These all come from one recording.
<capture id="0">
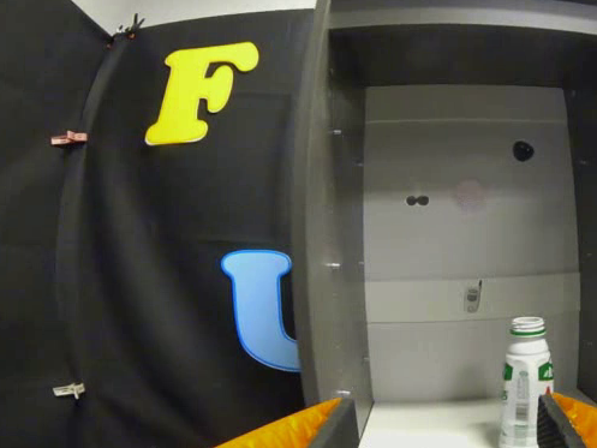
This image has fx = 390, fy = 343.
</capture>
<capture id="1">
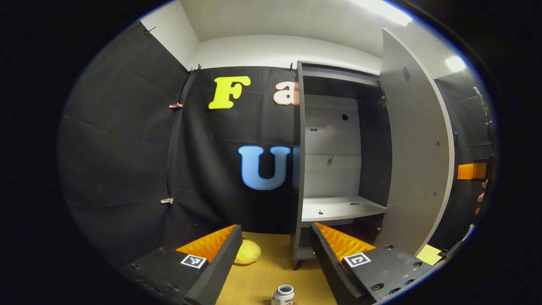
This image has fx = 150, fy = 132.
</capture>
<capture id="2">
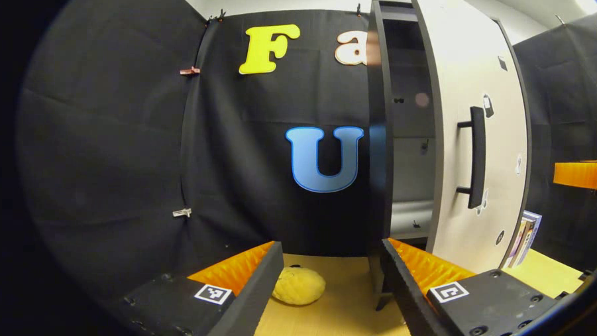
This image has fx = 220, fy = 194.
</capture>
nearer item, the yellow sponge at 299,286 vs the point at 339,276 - The yellow sponge at 299,286.
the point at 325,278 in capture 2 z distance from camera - 0.729 metres.
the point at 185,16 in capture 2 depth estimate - 0.673 metres.
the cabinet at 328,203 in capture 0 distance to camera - 0.409 metres.
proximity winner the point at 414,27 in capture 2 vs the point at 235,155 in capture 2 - The point at 414,27 in capture 2.
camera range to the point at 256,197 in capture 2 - 0.931 metres.
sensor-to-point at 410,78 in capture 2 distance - 0.598 metres.
